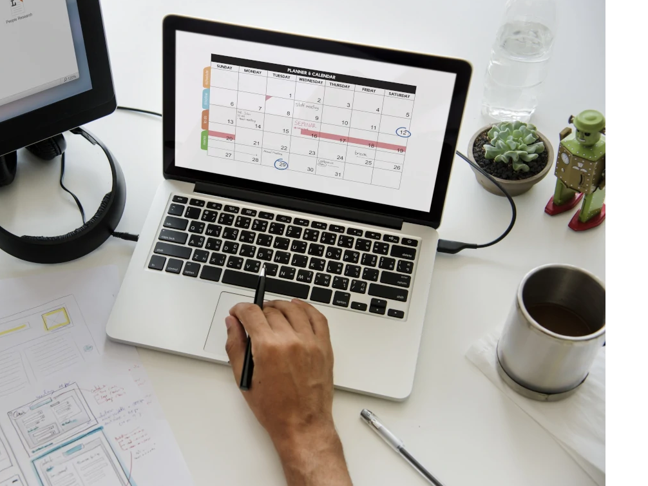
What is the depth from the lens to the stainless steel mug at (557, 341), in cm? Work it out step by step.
Edges: (551, 264), (551, 400)
True size across the line of sight: about 14.9 cm
Size in pixels = 400 - 264 = 136 px
Focal length: about 650 px
Depth = focal length * true size / size in pixels = 650 * 14.9 / 136 = 71.2 cm
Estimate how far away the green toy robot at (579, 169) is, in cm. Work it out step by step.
Edges: (583, 110), (583, 231)
True size across the line of sight: about 15.5 cm
Size in pixels = 231 - 110 = 121 px
Depth = focal length * true size / size in pixels = 650 * 15.5 / 121 = 83.3 cm
